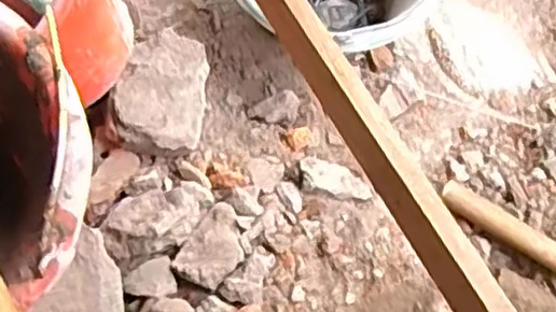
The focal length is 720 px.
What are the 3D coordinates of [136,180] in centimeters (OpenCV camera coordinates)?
(-15.8, 2.7, 81.1)

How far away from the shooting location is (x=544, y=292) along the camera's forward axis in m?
0.853

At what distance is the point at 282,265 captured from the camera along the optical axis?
0.810m

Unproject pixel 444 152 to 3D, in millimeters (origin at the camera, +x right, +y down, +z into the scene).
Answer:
(216, -5, 943)

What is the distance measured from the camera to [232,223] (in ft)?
2.692

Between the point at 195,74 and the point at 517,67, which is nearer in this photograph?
the point at 195,74

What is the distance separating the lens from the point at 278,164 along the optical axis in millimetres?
879

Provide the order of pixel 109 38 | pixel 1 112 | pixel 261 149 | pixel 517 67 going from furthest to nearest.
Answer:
pixel 517 67 → pixel 261 149 → pixel 109 38 → pixel 1 112

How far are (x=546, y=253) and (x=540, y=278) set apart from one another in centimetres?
3.1

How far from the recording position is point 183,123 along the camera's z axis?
818 millimetres

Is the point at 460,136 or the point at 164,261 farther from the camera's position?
the point at 460,136

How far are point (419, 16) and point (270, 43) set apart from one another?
0.224 m

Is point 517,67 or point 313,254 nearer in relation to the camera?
point 313,254

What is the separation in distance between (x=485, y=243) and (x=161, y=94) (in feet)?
1.394

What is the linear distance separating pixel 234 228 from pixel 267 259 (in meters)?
0.051

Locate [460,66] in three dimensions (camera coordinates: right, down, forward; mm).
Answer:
(257, -127, 1013)

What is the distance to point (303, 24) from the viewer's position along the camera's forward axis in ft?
1.614

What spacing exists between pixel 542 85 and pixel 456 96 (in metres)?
0.129

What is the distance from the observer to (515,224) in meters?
0.881

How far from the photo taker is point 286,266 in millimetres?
812

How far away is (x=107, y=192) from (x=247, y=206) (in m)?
0.159

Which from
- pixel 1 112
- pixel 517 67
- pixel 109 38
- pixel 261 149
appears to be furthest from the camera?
pixel 517 67

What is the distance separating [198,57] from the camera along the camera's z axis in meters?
0.859
